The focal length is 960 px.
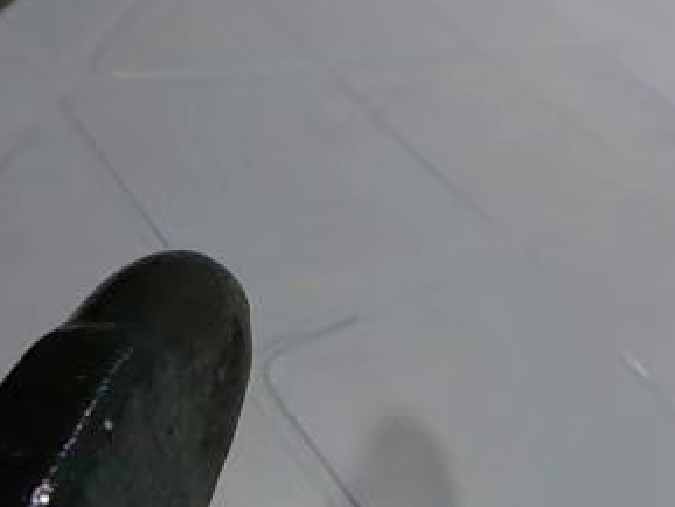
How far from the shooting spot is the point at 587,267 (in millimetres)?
304

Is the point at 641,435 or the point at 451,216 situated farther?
the point at 451,216

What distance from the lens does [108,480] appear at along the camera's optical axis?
0.228 feet

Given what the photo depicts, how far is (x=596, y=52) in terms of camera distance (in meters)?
0.527

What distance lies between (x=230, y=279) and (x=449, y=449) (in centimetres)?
12.1

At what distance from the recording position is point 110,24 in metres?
0.329

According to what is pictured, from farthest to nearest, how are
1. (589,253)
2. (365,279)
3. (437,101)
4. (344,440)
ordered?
1. (437,101)
2. (589,253)
3. (365,279)
4. (344,440)

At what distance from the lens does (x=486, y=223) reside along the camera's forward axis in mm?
307

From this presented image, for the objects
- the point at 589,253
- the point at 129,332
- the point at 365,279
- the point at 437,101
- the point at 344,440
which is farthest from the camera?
the point at 437,101

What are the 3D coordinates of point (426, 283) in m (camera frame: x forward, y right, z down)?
(0.263, 0.026, 0.008)

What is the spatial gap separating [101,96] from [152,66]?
0.032 metres

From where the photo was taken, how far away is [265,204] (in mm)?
268

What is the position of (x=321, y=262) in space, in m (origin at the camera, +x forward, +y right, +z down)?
(0.254, -0.003, 0.002)

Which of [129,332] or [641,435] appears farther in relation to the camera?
[641,435]

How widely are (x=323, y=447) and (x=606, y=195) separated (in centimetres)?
20.5

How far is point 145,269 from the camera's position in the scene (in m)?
0.095

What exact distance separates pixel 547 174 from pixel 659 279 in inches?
2.54

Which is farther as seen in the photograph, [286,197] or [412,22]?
[412,22]

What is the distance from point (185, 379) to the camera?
83 mm

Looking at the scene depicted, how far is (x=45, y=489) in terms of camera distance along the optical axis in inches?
2.57

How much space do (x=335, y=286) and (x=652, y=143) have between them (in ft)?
0.800

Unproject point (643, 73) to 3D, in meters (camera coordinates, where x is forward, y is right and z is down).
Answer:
(0.525, 0.177, -0.104)
